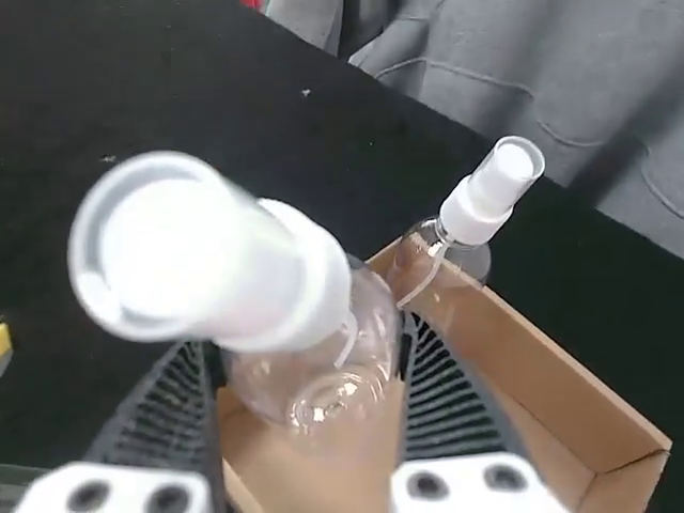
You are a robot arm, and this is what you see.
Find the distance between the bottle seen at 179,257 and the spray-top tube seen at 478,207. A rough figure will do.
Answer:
Around 141 millimetres
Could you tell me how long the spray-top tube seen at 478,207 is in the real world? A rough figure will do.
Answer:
Around 48 millimetres
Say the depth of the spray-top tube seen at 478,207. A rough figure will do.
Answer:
Around 182 millimetres
